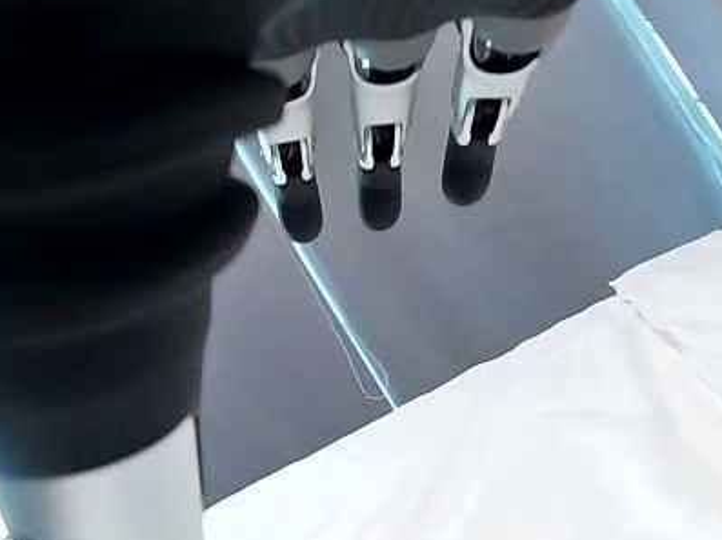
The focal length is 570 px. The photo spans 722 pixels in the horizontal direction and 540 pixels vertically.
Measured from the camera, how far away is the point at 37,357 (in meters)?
0.058

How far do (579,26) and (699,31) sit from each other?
218 mm

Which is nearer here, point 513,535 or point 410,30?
point 410,30

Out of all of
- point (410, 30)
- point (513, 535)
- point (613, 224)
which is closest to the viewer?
point (410, 30)

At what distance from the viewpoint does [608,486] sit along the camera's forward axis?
352 millimetres

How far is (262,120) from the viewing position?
0.064 meters

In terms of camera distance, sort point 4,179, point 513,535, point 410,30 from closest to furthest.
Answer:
point 4,179 → point 410,30 → point 513,535

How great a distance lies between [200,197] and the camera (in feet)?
0.200

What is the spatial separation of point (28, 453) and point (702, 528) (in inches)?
12.70

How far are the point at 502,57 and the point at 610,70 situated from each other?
1.223m

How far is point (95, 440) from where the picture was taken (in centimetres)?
6.4

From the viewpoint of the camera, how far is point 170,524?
7.4cm

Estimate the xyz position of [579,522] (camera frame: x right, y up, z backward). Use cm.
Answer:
(12.5, -14.6, -32.8)

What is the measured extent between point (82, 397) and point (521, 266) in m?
1.239

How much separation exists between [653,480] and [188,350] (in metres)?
0.349

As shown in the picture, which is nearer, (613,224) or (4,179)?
(4,179)

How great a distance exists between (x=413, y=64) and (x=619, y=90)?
3.959 ft

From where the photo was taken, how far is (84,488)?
65mm

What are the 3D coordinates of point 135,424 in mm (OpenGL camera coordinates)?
(-27, -19, -65)

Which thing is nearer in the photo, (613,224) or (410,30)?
(410,30)

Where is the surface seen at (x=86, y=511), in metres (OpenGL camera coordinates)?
(-0.035, -0.030, -0.066)

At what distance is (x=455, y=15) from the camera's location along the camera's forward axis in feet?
0.277

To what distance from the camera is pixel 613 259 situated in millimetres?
1205
